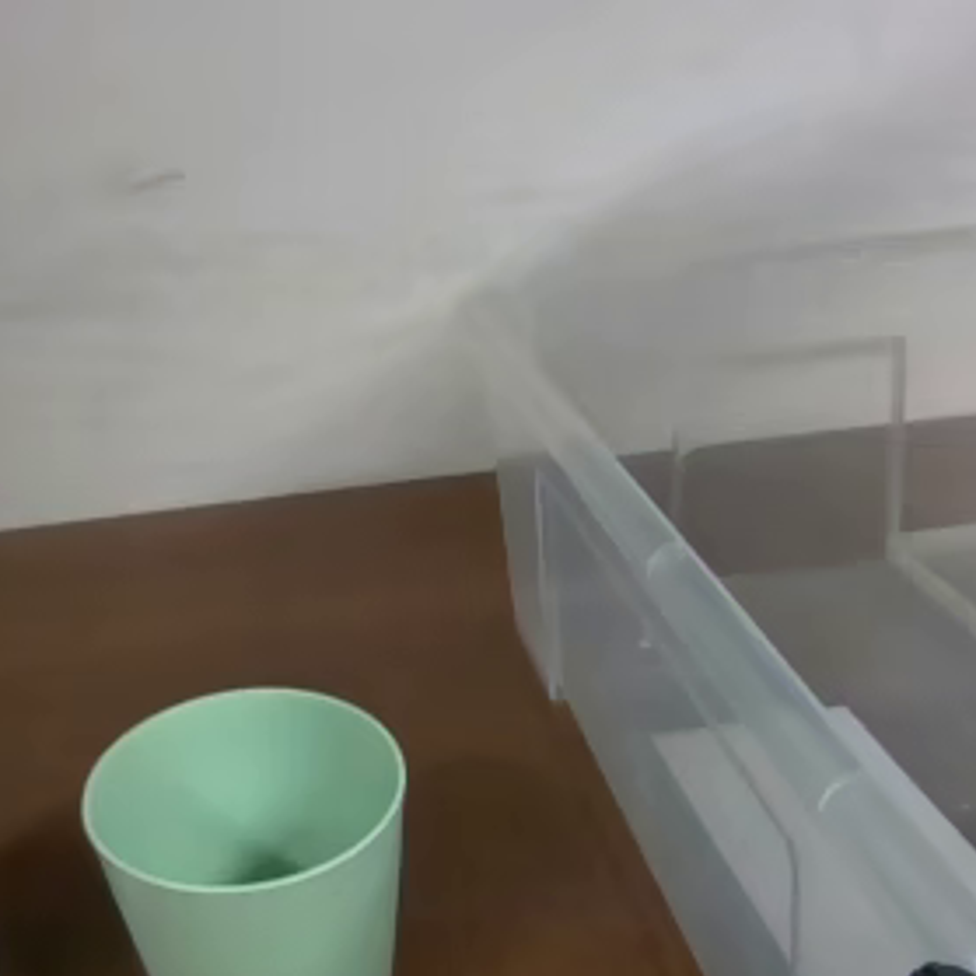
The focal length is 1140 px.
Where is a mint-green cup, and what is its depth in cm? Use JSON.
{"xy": [250, 788], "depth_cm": 31.5}
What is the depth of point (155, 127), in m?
0.54
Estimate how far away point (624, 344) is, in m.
0.42
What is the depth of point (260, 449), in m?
0.62
